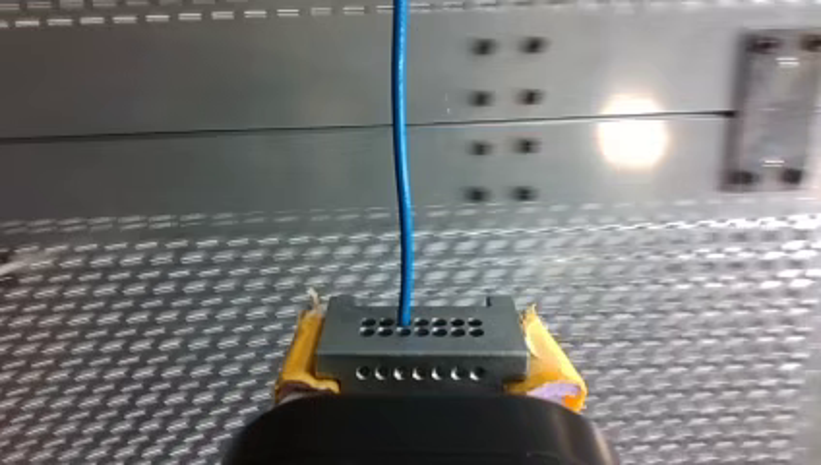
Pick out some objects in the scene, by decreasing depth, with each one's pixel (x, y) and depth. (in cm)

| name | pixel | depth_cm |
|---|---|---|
| metal plate | [688, 328] | 40.0 |
| metal plate | [262, 64] | 36.1 |
| metal plate | [781, 76] | 35.7 |

